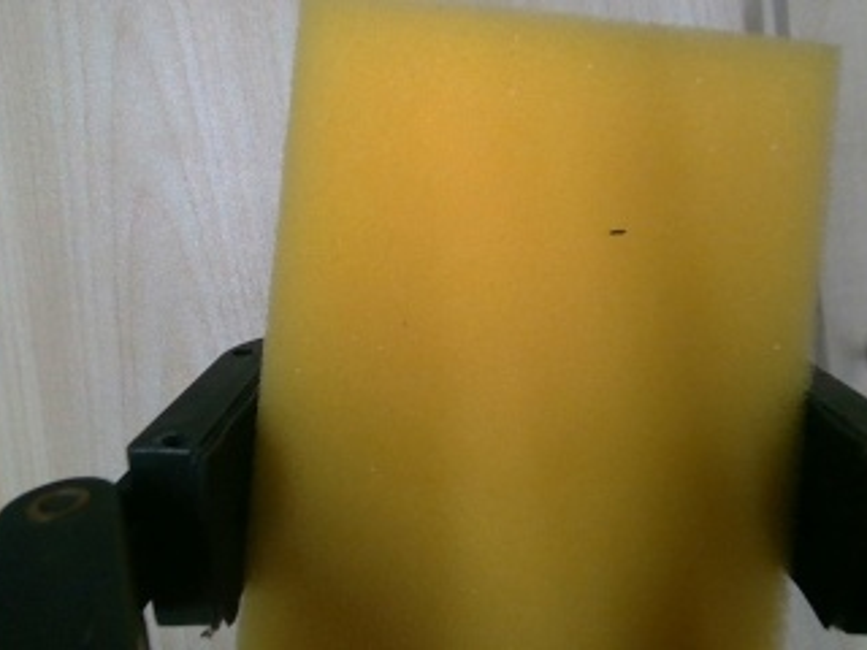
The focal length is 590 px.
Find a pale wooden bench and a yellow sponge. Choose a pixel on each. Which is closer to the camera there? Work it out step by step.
Pale wooden bench: at (77, 204), depth: about 14.7 cm
Yellow sponge: at (537, 337), depth: about 6.2 cm
Compare the depths: 6.2 < 14.7
Closer: yellow sponge
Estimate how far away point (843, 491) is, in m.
0.065
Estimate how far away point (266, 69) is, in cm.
14.6
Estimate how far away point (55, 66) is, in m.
0.146
